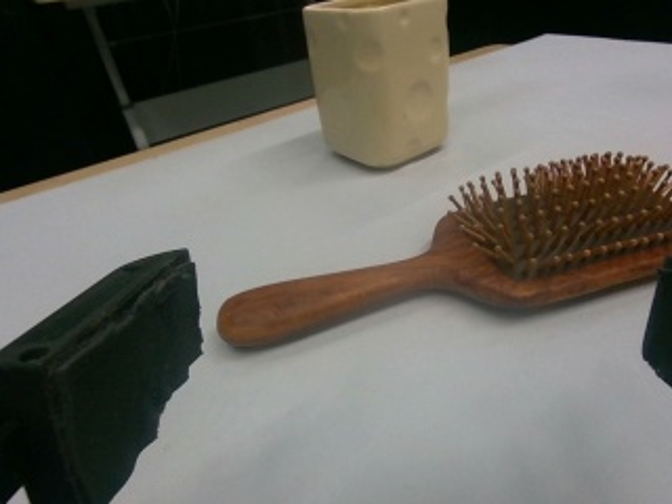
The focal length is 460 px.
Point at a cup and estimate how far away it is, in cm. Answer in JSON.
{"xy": [383, 80], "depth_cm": 30.5}
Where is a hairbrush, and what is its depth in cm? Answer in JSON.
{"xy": [479, 257], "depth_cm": 21.5}
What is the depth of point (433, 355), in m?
0.194
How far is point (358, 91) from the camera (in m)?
0.313
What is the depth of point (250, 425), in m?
0.175
